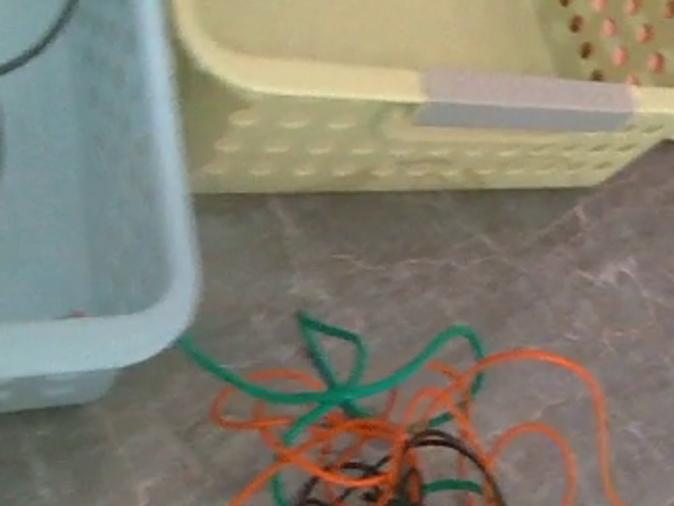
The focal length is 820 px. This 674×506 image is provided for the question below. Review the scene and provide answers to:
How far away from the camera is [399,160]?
0.281 m

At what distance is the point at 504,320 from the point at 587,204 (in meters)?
0.078

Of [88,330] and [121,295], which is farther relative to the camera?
[121,295]

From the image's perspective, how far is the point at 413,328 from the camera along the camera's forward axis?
0.957ft

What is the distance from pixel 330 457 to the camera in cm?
25.8

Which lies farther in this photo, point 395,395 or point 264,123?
point 395,395

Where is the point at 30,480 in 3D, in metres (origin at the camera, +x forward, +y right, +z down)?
(0.230, -0.082, 0.061)

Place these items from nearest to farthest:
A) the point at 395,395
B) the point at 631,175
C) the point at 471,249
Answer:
the point at 395,395 → the point at 471,249 → the point at 631,175

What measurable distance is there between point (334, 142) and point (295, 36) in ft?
0.273

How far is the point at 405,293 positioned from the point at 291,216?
0.049 metres

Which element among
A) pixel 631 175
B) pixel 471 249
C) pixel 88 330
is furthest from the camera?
pixel 631 175

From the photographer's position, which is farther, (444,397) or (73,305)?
(444,397)

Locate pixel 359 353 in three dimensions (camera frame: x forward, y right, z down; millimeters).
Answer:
(277, 8, 34)

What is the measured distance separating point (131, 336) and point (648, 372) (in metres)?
0.230

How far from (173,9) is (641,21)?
20.9 cm

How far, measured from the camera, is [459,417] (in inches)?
11.03

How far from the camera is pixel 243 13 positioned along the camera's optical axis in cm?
31.9

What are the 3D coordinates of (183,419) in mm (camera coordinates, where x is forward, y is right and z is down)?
(250, -45, 50)

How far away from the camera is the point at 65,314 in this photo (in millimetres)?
250

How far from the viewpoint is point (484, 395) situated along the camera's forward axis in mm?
290

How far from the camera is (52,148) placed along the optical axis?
0.889 ft

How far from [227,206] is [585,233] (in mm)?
154

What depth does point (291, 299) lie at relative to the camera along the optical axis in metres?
0.280
